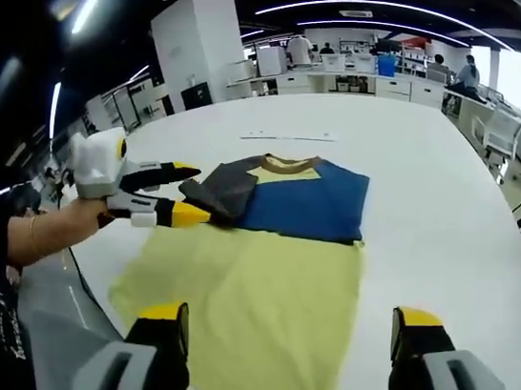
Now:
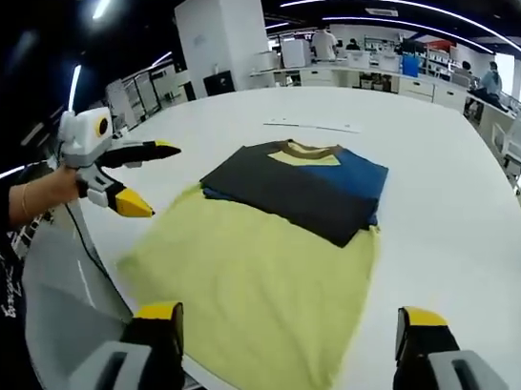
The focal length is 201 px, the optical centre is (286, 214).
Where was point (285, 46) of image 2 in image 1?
[261, 53]
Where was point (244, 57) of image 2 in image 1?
[221, 68]
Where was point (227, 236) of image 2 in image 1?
[211, 261]
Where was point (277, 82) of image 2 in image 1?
[254, 91]
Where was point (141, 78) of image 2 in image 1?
[120, 93]
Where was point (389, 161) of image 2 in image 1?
[370, 168]
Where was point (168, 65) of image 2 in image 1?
[145, 79]
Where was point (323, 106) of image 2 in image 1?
[300, 115]
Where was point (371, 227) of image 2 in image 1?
[355, 242]
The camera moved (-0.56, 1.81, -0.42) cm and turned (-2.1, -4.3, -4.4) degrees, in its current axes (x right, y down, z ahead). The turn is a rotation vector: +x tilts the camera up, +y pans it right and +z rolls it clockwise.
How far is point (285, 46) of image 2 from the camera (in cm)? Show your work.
Match in image 1: (261, 53)
Lens distortion: too large to triangulate
Estimated depth: about 179.8 cm
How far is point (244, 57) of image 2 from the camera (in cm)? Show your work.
Match in image 1: (221, 68)
Lens distortion: too large to triangulate
Estimated depth: about 220.4 cm
